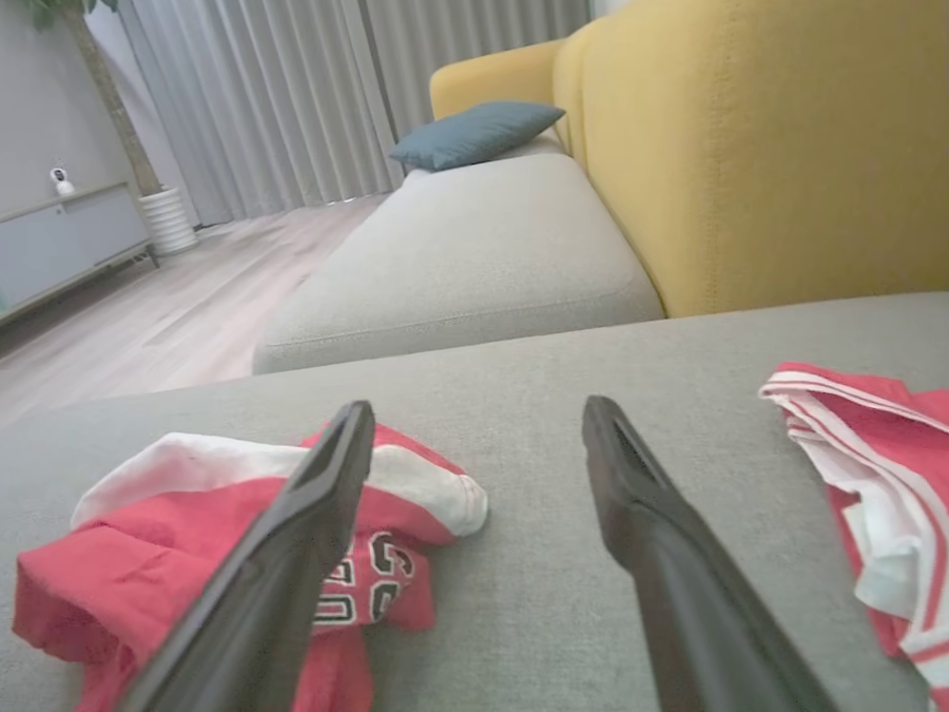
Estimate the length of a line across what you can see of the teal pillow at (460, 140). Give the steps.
Actual size ~ 55.4 cm
Opposite edges: (400, 164), (553, 106)
Apparent size = sqrt((553 - 400)**2 + (164 - 106)**2) = 164 px
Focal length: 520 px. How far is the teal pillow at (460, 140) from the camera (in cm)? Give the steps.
Depth = focal length * actual size / apparent size = 520 * 55.4 / 164 = 175.7 cm
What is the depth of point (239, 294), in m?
2.171
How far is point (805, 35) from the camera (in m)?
0.423
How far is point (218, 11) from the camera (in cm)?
326.5
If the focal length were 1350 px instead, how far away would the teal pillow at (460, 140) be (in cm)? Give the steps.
Depth = focal length * actual size / apparent size = 1350 * 55.4 / 164 = 456.0 cm
